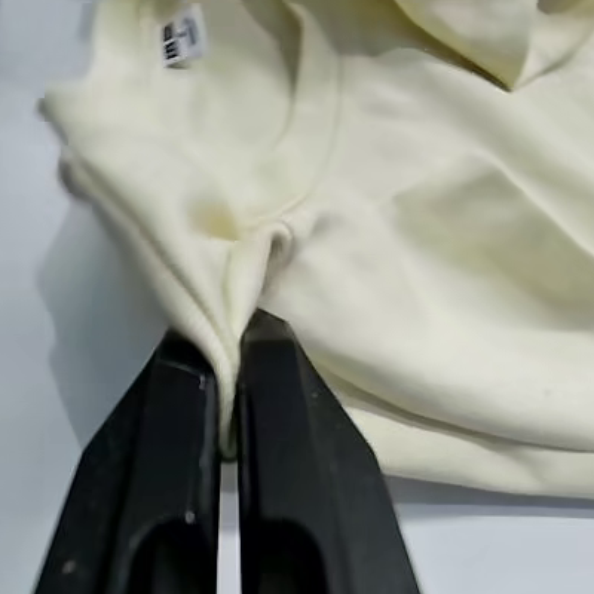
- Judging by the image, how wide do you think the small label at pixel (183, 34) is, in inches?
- Around 0.6 inches, I'd say.
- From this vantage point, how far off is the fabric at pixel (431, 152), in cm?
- The depth is 14.2 centimetres.
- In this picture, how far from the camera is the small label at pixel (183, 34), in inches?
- Estimated at 5.8 inches.
